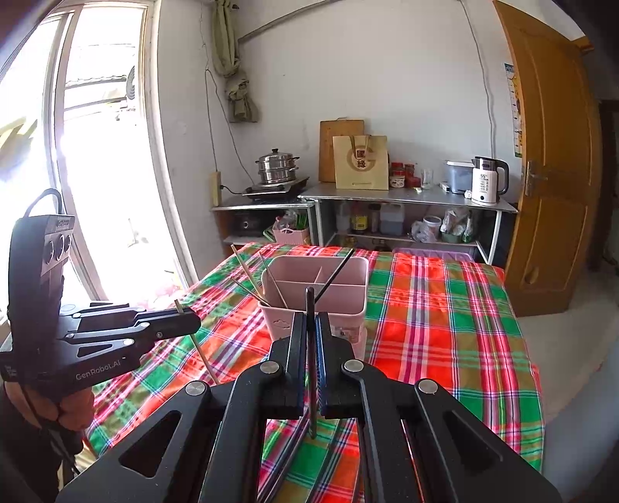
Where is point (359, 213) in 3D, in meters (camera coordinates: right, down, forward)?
(0.348, -0.305, 1.541)

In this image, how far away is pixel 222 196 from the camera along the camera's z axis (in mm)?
1565

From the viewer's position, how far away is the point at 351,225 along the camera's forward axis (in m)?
1.59

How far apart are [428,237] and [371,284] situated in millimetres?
1081

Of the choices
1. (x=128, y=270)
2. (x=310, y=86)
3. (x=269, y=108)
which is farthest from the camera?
(x=128, y=270)

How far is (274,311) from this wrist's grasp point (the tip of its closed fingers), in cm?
19.6

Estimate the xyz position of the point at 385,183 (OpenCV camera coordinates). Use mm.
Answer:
(447, -437, 1265)

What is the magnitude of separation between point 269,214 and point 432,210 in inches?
43.72

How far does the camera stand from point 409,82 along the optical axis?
1114 millimetres

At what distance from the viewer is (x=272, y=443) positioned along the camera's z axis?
0.763 ft

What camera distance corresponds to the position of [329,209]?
4.817 feet

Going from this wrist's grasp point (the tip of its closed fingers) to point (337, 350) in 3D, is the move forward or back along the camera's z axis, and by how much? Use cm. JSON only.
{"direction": "back", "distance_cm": 4.1}

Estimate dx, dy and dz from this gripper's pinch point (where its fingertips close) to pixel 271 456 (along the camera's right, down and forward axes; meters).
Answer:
(-0.046, 0.205, 0.087)

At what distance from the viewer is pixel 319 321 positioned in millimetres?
110

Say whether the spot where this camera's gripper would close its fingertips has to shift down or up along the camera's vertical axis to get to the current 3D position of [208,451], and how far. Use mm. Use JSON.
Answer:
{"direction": "down", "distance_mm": 20}

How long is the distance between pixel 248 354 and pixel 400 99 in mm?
1612

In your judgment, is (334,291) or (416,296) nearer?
(334,291)

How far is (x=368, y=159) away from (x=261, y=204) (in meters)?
0.68

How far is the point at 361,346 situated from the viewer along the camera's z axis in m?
0.33

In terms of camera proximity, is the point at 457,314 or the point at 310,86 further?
the point at 310,86

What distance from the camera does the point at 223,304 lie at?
0.51 metres

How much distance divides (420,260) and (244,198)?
4.233 ft

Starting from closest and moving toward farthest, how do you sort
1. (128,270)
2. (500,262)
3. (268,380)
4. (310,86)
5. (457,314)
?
(268,380), (457,314), (500,262), (310,86), (128,270)

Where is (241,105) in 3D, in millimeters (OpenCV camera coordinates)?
(-496, -1162, 1478)

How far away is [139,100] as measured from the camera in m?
0.92

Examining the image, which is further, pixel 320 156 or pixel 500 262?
pixel 320 156

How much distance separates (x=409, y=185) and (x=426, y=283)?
104.1 cm
